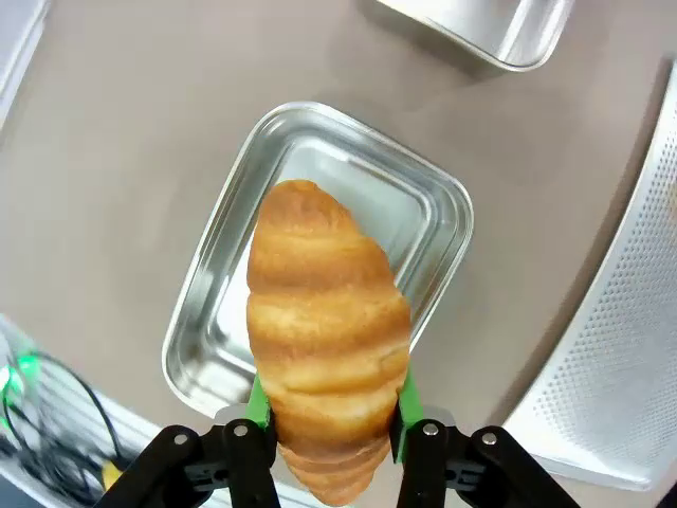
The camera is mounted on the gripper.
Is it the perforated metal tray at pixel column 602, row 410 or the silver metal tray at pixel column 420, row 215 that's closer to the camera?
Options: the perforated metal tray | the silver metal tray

the silver metal tray

